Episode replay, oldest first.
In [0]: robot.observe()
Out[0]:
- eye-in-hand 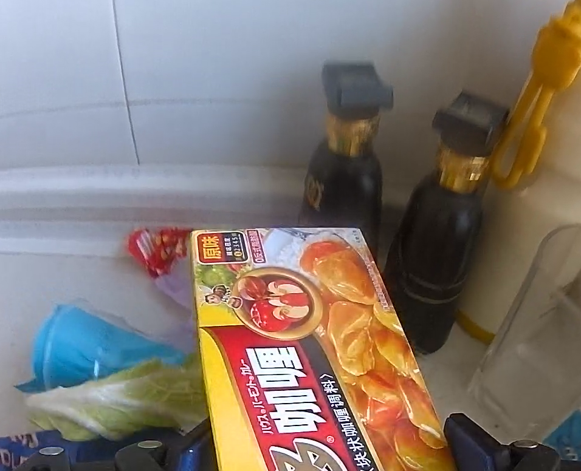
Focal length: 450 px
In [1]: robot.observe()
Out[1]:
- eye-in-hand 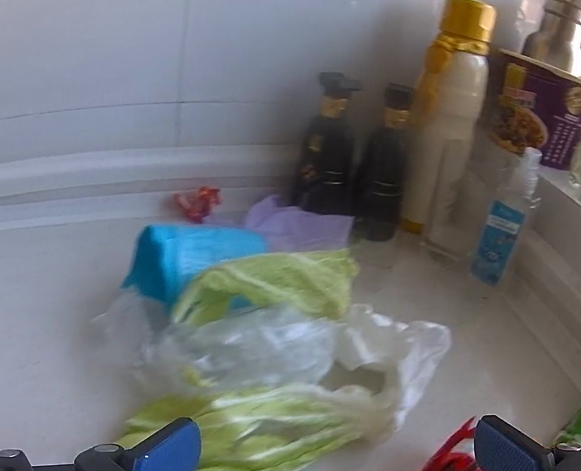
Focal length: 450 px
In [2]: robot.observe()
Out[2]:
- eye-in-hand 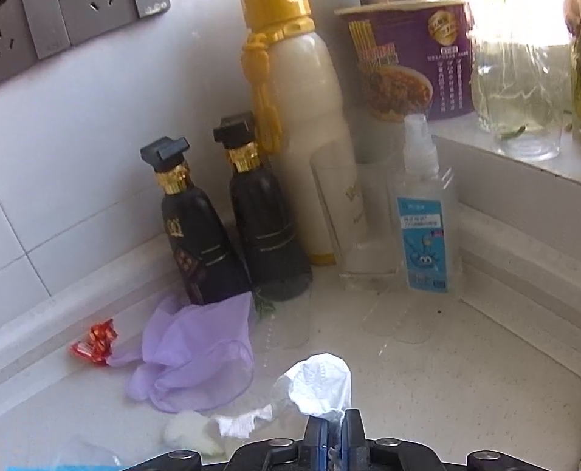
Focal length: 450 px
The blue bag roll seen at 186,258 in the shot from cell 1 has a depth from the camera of 282 millimeters.
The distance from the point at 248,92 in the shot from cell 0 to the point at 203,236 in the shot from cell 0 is 139 millimeters.
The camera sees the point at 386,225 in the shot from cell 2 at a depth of 366 millimeters.
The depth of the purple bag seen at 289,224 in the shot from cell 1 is 410 millimeters.
